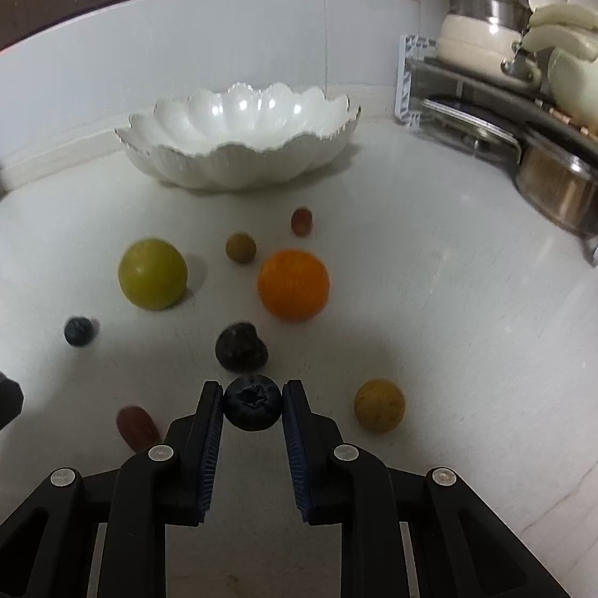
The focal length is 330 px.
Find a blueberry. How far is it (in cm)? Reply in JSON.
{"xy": [251, 398], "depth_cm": 11.2}
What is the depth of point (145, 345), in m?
0.207
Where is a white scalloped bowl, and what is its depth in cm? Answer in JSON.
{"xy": [240, 152], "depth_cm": 25.1}
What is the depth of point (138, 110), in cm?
44.1
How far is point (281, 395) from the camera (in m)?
0.115
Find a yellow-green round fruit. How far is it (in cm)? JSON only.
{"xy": [154, 273], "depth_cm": 20.2}
